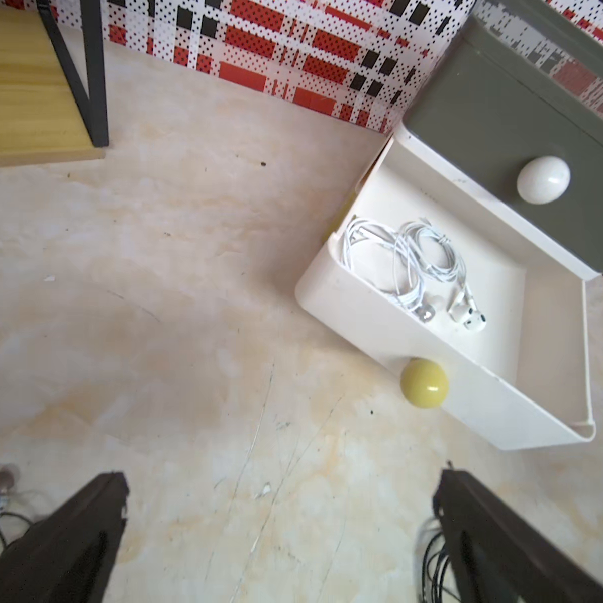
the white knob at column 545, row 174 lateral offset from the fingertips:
0.172 m right.
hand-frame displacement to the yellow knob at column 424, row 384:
0.088 m right, then 0.050 m down, then 0.100 m forward.
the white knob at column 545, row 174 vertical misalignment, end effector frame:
0.056 m up.
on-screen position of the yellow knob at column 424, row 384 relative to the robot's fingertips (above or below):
Above.
